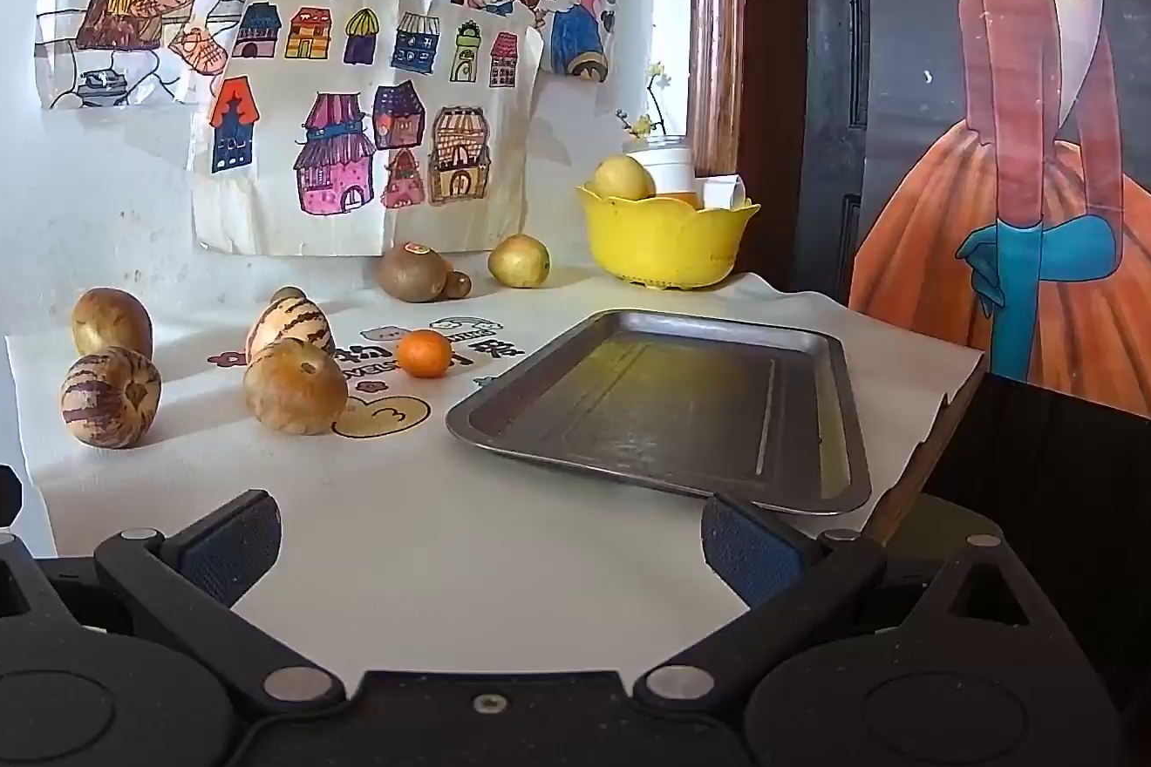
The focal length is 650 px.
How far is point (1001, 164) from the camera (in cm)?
66.5
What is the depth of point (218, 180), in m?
0.501
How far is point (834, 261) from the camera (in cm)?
88.3
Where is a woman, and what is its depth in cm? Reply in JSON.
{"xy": [1018, 244], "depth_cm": 67.1}
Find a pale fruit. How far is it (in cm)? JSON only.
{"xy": [621, 177], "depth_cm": 64.1}
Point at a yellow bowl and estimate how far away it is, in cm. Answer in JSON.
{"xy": [664, 244], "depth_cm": 65.4}
